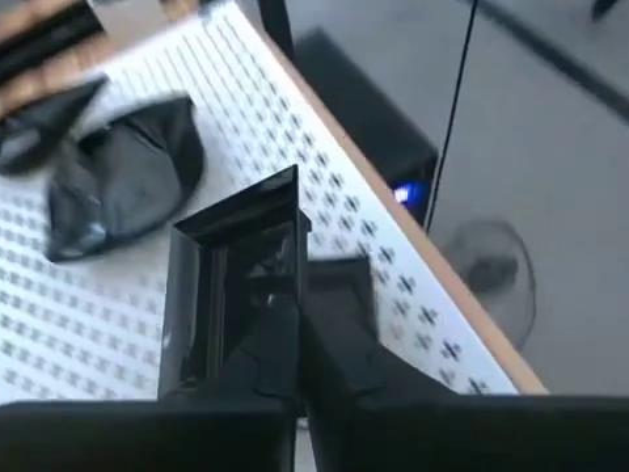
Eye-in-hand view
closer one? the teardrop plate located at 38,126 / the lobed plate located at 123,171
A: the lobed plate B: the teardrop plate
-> A
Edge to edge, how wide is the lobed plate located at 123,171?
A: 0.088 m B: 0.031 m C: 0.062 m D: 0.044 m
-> A
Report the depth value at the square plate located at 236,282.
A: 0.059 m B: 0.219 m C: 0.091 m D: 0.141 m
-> D
